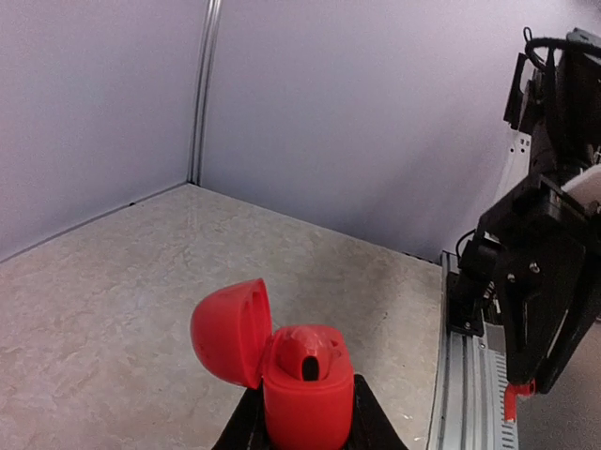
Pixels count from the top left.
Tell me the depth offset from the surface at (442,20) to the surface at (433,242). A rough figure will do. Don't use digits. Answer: nineteen centimetres
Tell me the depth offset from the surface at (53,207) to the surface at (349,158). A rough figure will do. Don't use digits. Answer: twenty-five centimetres
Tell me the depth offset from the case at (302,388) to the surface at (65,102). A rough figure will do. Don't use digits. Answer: forty-four centimetres
